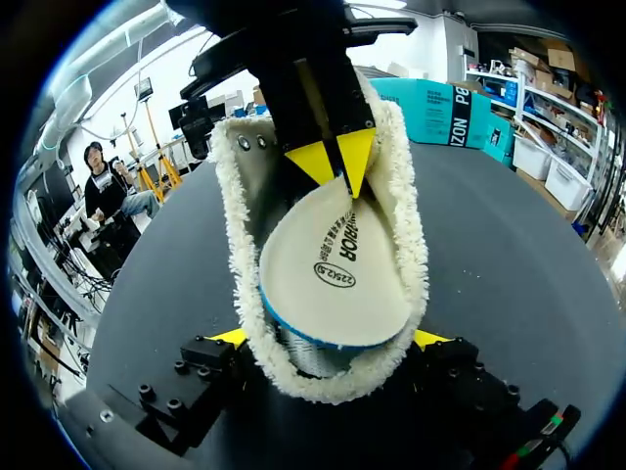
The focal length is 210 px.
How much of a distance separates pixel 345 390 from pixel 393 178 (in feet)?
0.292

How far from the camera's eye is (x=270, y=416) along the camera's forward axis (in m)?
0.075

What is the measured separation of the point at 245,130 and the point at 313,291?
0.093 meters

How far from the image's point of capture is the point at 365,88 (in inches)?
3.24

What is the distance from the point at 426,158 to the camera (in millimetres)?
295

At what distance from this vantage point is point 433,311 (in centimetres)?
11.4

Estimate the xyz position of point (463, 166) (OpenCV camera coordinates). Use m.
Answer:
(0.236, -0.141, 0.276)

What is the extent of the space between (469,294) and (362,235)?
9.6 cm

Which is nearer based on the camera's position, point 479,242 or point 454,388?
point 454,388

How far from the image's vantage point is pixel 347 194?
103mm

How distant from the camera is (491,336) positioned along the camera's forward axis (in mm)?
93

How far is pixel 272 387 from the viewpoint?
0.277ft

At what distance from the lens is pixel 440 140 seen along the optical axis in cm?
35.3

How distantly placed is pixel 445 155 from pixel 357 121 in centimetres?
33.4

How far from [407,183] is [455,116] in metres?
0.421

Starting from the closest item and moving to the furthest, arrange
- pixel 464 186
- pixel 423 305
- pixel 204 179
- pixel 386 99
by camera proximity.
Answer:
pixel 423 305 → pixel 464 186 → pixel 204 179 → pixel 386 99

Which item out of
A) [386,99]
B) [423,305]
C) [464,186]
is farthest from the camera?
[386,99]

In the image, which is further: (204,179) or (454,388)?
(204,179)

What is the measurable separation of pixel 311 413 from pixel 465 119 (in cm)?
54.4

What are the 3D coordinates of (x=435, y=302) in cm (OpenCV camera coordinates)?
(7.2, 3.5, 11.8)

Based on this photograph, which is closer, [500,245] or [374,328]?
[374,328]

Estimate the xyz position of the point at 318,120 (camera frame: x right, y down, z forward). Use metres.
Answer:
(-0.004, -0.062, 0.087)

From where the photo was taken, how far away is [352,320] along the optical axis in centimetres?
6.6
